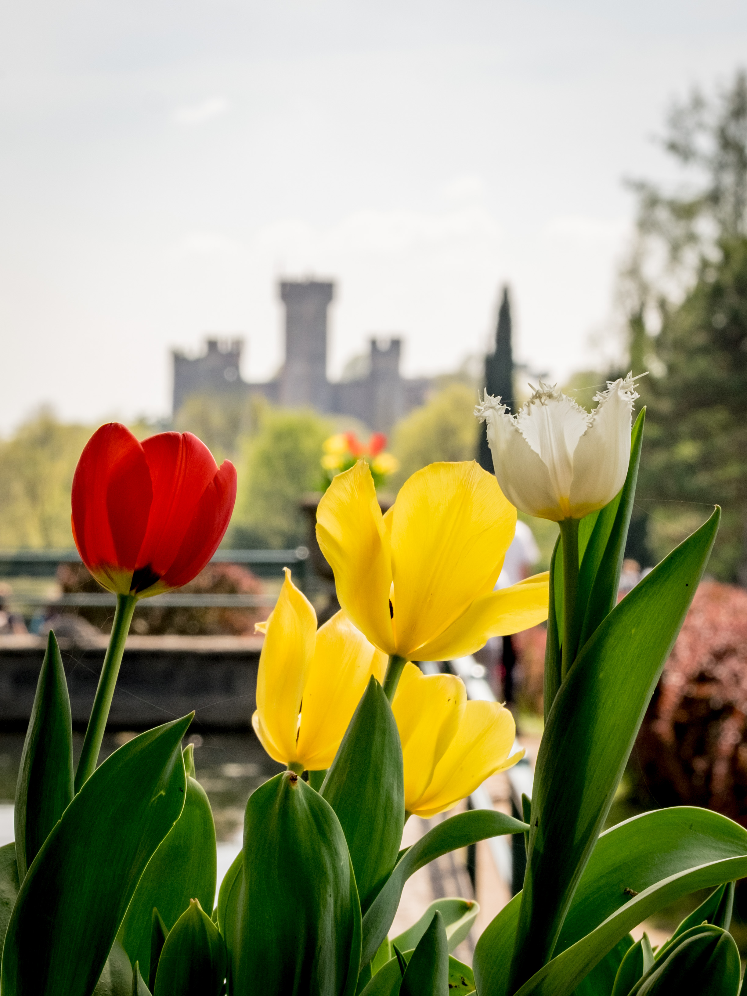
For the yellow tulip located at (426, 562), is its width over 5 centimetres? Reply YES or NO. YES
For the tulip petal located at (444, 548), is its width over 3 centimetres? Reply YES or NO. YES
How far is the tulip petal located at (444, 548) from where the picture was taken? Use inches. 19.1 inches
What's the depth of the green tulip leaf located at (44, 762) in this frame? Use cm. 46.9 centimetres
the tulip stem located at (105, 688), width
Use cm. 0.6 centimetres
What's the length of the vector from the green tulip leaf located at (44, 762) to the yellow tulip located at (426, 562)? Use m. 0.155 metres
